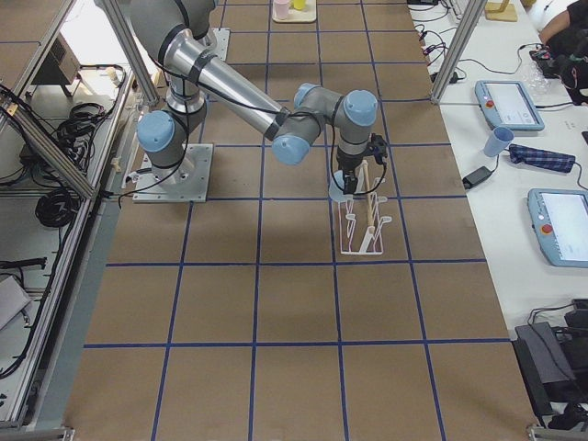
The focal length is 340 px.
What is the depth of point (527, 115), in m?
1.430
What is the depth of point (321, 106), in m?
0.779
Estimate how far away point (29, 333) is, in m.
1.597
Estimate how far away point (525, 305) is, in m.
1.068
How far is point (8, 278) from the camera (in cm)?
169.7
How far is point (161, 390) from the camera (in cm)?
89.2
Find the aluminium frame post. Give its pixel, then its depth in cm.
(470, 20), 110.2 cm
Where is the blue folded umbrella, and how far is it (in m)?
(550, 160), 1.303 m
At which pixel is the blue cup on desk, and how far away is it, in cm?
(500, 137), 131.2 cm
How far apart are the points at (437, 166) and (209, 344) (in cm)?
98.3
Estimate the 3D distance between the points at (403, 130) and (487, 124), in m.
0.396
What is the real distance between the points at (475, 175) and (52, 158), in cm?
191.7
